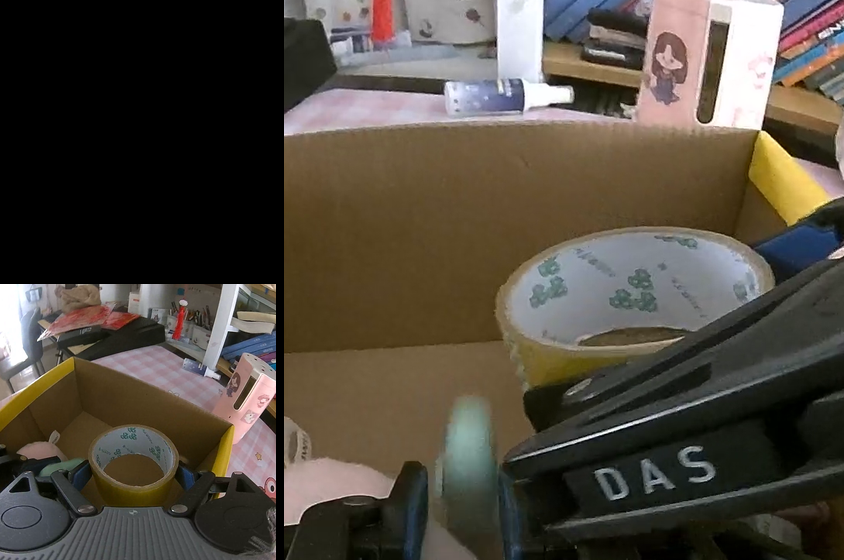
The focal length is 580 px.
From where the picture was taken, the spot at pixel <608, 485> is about 8.0 centimeters away.
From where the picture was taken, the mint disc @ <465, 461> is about 11.8 centimeters away.
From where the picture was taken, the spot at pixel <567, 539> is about 8.4 centimeters away.
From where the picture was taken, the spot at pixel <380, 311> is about 25.7 centimeters away.
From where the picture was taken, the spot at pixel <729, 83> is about 31.2 centimeters away.
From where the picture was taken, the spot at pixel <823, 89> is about 57.2 centimeters away.
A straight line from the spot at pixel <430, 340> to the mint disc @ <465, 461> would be 16.4 centimeters long.
